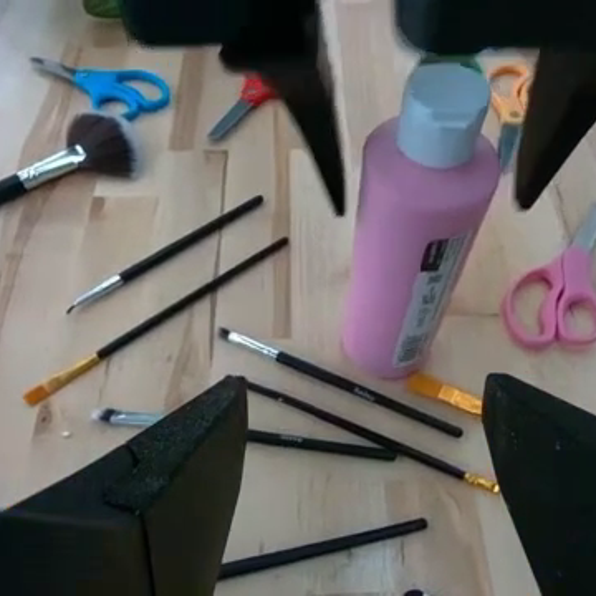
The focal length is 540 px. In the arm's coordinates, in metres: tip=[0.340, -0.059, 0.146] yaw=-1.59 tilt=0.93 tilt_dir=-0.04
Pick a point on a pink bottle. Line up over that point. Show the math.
Pink bottle: pixel (418, 224)
Spot straight below the gripper: (333, 539)
Offset right in the picture ~ 0.026 m
Offset up in the picture ~ 0.084 m
Picture right, in the arm's axes = (cos(yaw), sin(yaw)) = (cos(-1.59), sin(-1.59)) = (-0.019, -1.000)
Picture up, in the arm's axes = (-sin(yaw), cos(yaw)) = (1.000, -0.019)
Move = offset right * picture right + offset up * picture up = 0.026 * (-0.019, -1.000) + 0.084 * (1.000, -0.019) = (0.084, -0.028) m
Goal = tip + move = (0.340, -0.059) + (0.084, -0.028) = (0.424, -0.087) m
Distance to move = sqrt(0.084**2 + (-0.028)**2) = 0.089 m
Lined up before the move (within 0.02 m)? 0.089 >= 0.02, so no
